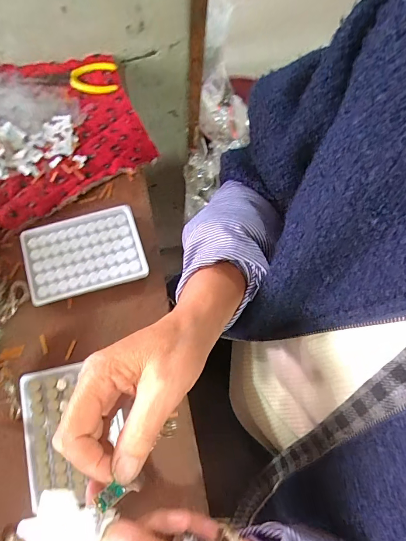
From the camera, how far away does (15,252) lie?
0.384 m

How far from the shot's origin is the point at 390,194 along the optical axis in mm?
208

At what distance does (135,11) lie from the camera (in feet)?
1.703

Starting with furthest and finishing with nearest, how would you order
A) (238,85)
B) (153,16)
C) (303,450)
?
(238,85) → (153,16) → (303,450)

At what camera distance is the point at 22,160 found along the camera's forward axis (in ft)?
1.443

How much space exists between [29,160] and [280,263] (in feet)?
1.186

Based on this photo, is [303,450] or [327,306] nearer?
[327,306]

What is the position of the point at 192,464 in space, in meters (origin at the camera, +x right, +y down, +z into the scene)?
(-0.011, 0.194, 0.286)

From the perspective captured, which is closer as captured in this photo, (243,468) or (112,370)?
(112,370)

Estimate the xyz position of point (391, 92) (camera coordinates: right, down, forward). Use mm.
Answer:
(99, -89, 203)

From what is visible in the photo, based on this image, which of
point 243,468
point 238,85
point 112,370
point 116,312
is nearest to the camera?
point 112,370

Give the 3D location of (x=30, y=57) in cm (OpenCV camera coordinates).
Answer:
(-24.9, -28.8, 52.3)

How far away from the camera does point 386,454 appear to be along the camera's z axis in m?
0.205

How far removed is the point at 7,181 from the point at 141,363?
1.138 ft

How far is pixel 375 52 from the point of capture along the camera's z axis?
215 mm

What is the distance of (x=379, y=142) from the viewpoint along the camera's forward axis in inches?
8.06

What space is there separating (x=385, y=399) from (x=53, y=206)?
0.402 metres

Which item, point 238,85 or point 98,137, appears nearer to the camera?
point 98,137

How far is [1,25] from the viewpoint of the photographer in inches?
18.82

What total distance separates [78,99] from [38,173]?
128 millimetres

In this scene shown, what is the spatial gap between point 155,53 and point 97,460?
0.585 m

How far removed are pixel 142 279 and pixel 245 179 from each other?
149mm

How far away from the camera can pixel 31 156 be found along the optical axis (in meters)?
0.444
